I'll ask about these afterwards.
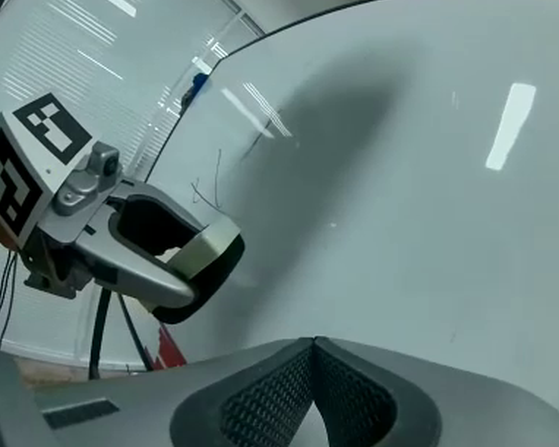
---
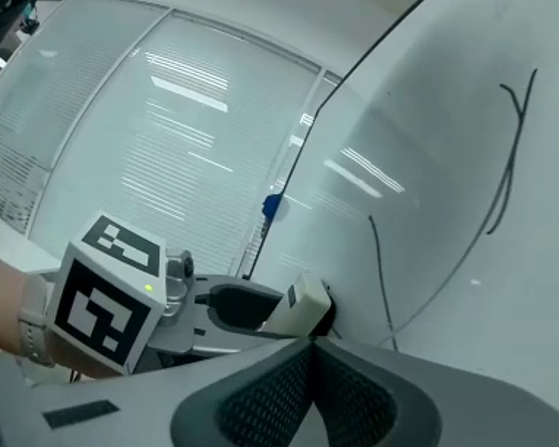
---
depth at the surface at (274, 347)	9 centimeters.
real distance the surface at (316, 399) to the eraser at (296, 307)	8 centimeters.
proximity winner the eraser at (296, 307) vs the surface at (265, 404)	The surface at (265, 404).
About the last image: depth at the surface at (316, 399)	9 centimeters.
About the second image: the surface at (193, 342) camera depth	12 centimeters.
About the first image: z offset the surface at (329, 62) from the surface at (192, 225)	12 centimeters.
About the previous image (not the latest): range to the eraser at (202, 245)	16 centimeters.
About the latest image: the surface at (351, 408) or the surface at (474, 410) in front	The surface at (474, 410).
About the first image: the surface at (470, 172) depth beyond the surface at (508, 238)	3 centimeters.
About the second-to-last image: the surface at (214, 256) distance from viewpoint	16 centimeters.
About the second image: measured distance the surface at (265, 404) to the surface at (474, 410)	7 centimeters.
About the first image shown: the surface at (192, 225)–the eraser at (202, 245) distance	6 centimeters.
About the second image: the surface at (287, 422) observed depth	8 centimeters.
